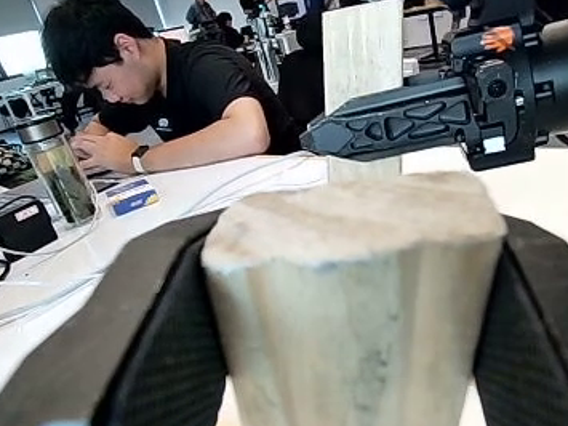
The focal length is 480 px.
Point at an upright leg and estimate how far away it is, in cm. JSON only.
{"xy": [359, 327], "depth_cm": 7.2}
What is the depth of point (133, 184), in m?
0.869
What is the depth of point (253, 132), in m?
0.902
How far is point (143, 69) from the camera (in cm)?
101.7
